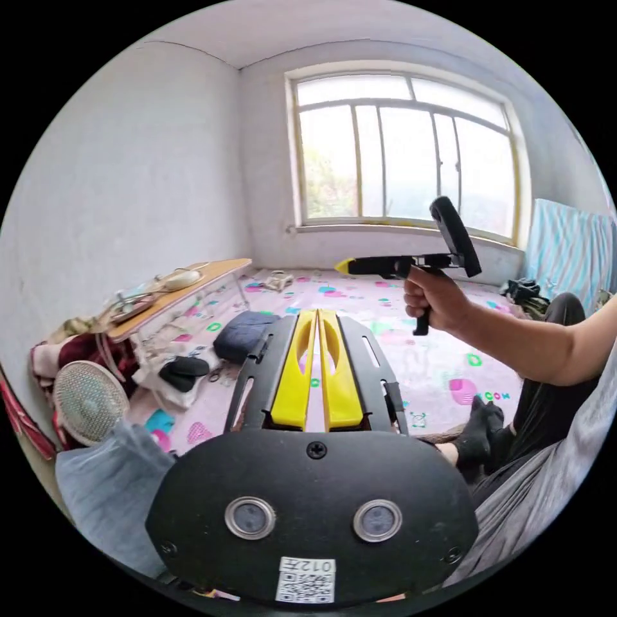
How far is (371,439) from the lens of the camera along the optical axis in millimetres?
49

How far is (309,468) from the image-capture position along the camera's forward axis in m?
0.042

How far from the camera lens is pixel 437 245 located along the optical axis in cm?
158.3
